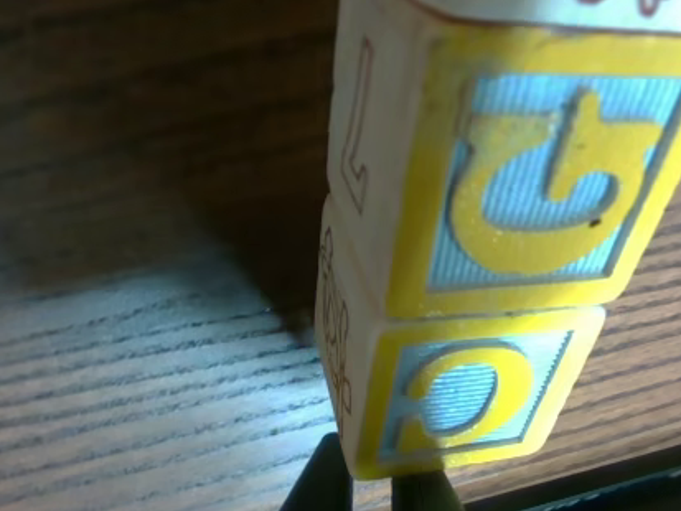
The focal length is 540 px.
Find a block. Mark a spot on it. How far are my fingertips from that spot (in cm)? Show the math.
Where the fingertips would meet: pixel (362, 461), depth ≈ 9.5 cm
Block: pixel (518, 129), depth ≈ 4.4 cm
Forward = object depth - fingertip depth = 4.4 - 9.5 = -5.1 cm
Right of the fingertips ≈ 1.3 cm
Down from the fingertips ≈ -4.5 cm
Total distance = √(forward² + right² + down²) = √((-5.1)² + 1.3² + (-4.5)²) = 6.9 cm
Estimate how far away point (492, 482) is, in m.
0.14
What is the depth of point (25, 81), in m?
0.06
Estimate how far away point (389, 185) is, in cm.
4.9
